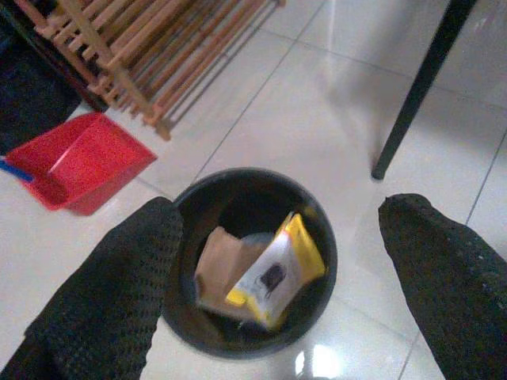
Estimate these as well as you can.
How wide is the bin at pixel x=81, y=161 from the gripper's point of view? 25.5 centimeters, roughly.
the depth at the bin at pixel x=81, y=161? Close to 80.5 centimeters.
